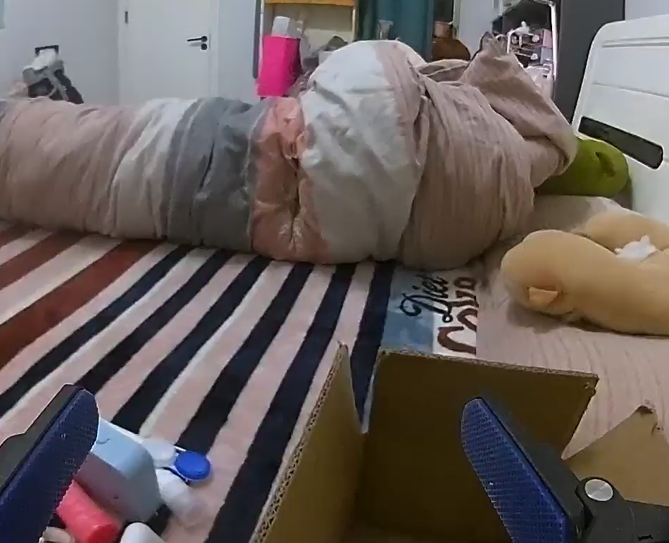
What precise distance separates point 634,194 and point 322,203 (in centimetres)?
74.8

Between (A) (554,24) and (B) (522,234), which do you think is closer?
(B) (522,234)

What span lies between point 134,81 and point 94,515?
141.78 inches

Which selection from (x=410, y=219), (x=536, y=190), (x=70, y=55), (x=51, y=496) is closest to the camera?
(x=51, y=496)

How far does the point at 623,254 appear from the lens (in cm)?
49.7

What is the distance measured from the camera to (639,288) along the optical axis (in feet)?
1.34

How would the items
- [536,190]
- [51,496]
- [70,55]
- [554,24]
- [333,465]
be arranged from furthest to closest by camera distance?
1. [70,55]
2. [554,24]
3. [536,190]
4. [333,465]
5. [51,496]

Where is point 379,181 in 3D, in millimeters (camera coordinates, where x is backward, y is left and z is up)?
(-587, -64, 123)

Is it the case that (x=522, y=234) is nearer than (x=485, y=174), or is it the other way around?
(x=485, y=174)

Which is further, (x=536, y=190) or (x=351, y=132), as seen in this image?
(x=536, y=190)

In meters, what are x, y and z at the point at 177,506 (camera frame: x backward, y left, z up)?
(-0.279, 0.114, -0.180)

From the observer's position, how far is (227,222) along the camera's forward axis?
666 millimetres

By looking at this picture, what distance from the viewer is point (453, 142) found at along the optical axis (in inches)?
22.83

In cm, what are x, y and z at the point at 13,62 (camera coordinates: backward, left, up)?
(-192.2, 196.5, 133.6)

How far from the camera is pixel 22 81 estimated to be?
6.246ft

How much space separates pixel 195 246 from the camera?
0.72 m

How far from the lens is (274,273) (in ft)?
2.21

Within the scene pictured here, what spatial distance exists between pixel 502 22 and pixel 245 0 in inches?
70.46

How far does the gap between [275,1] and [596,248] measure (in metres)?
2.70

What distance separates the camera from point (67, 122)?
0.65m

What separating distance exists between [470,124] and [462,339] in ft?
1.00

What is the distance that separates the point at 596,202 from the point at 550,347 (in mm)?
462

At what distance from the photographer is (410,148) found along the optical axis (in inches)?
22.35
